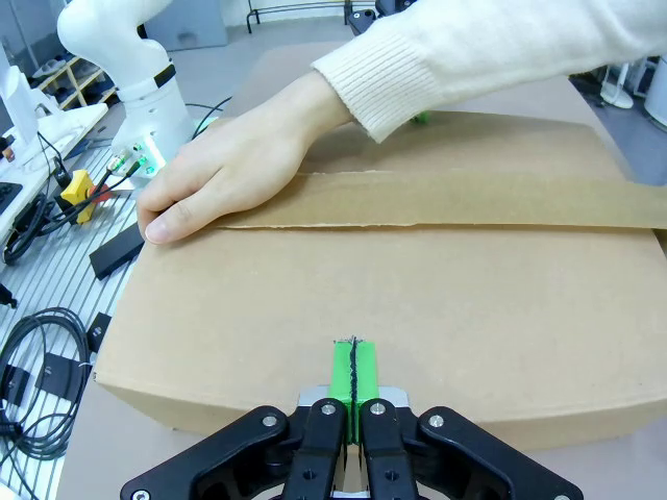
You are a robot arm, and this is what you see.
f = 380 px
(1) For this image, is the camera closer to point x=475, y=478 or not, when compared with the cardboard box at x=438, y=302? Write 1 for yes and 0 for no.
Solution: 1
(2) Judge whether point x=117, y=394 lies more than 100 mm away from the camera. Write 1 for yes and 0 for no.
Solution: 1
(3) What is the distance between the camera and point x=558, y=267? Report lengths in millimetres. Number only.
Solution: 186
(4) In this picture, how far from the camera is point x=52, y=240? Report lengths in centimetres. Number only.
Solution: 61.6
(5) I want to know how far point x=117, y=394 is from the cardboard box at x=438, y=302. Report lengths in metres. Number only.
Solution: 0.183
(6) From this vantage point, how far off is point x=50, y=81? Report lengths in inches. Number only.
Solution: 80.2
